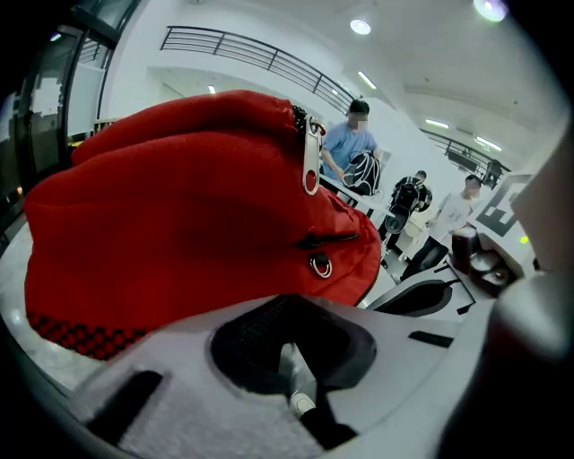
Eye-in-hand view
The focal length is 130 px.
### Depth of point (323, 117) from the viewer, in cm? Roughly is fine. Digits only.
353

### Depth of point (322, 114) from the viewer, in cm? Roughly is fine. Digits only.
344

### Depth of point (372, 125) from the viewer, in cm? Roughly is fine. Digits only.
290

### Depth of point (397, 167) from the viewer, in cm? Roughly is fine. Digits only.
245

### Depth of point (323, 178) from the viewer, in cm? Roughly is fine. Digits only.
127

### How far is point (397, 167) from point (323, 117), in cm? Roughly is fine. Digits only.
276

